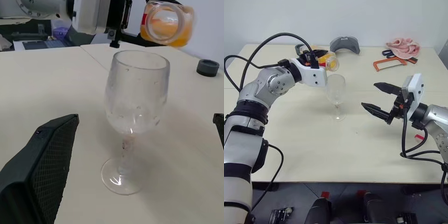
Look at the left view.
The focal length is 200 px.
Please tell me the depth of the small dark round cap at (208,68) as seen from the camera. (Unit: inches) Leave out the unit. 23.7
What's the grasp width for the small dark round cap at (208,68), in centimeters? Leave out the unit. 5.9
